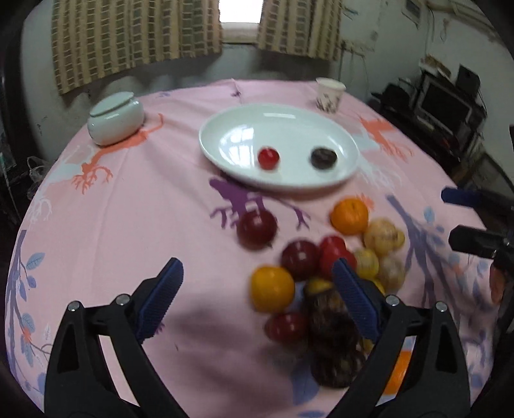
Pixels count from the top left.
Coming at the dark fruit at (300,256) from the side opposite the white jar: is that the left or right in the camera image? Right.
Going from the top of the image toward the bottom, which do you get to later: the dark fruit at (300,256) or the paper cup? The dark fruit.
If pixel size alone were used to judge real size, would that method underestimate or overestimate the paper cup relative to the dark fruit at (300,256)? Underestimate.
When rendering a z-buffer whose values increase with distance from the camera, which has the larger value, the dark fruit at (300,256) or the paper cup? The paper cup.
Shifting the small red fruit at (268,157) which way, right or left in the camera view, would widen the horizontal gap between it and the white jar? Right.
